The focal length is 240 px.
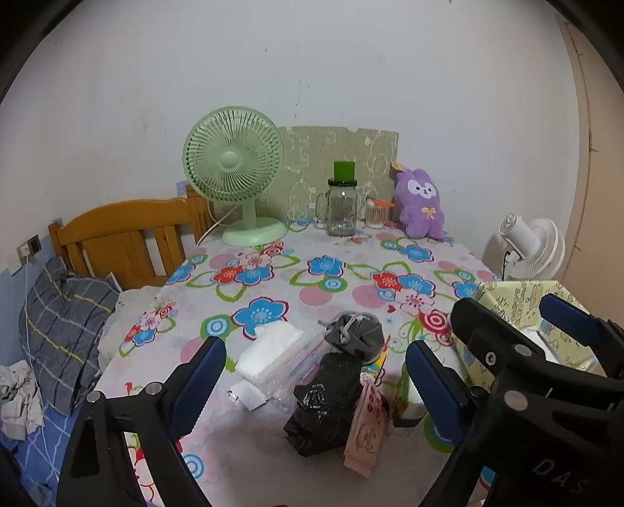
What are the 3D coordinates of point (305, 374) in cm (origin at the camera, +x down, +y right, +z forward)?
(9.5, -0.8, 21.0)

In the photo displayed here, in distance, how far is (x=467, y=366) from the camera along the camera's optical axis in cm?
23.2

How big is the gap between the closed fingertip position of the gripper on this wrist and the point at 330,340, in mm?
99

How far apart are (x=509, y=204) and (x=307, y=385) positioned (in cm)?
101.4

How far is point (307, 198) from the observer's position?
700mm

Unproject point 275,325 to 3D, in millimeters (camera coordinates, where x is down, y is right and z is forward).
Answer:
(62, -45, 274)

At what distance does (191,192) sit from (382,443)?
0.738m

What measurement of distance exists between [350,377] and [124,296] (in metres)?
0.695

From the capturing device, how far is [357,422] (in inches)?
6.85

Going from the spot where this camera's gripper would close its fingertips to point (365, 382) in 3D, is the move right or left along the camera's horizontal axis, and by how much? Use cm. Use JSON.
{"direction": "right", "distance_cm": 5.0}

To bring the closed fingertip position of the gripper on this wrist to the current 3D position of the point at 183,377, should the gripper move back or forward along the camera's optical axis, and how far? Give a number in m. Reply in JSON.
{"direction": "back", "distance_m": 0.057}

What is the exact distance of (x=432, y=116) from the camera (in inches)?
22.20

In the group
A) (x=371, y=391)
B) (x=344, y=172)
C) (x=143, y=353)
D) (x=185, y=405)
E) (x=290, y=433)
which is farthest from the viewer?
(x=344, y=172)

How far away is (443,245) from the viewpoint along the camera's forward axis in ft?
1.886

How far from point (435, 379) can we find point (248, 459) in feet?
0.619

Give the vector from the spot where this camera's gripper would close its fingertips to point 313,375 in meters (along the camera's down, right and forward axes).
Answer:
(0.061, 0.000, 0.079)

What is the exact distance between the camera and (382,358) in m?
0.247

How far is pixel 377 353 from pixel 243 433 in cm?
15.3

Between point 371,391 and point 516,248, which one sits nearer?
point 371,391

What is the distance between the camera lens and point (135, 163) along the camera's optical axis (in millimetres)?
584

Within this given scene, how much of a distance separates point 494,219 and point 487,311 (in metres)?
0.939

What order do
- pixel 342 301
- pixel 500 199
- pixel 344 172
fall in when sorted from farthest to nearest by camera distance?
pixel 500 199 > pixel 344 172 > pixel 342 301

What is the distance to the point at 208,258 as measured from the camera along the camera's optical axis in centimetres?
50.8

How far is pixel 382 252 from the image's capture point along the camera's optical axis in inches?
20.83

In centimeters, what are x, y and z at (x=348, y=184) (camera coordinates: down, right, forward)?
(-21.0, 8.2, 54.3)

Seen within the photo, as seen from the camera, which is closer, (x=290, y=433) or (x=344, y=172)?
(x=290, y=433)
